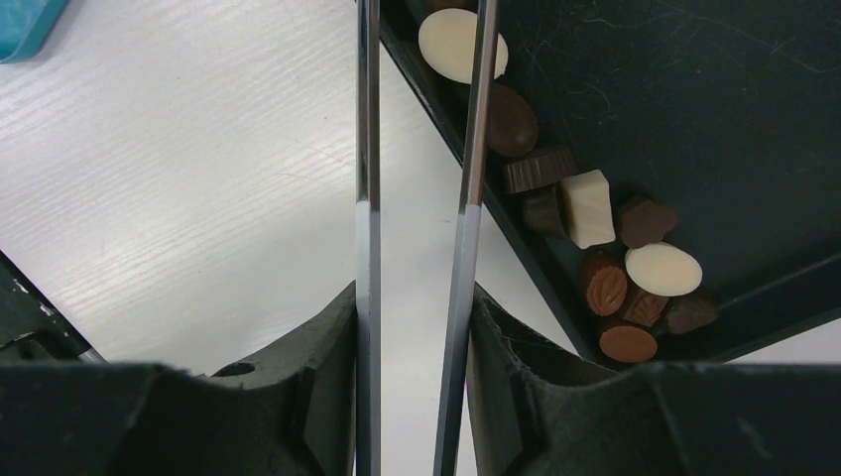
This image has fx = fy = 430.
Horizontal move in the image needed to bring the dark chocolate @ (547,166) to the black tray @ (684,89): right.
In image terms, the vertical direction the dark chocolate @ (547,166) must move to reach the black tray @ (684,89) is up.
